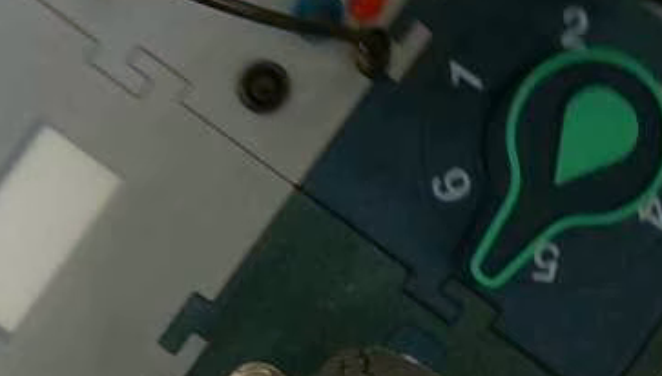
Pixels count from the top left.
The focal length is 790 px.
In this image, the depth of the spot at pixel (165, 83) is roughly 20.5cm.
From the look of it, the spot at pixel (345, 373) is 12.0cm from the camera.
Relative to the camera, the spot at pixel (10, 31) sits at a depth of 20.4cm.
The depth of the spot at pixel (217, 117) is 20.6cm.
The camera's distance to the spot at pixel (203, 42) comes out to 20.7cm.
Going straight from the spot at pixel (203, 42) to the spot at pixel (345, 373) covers 11.4cm.
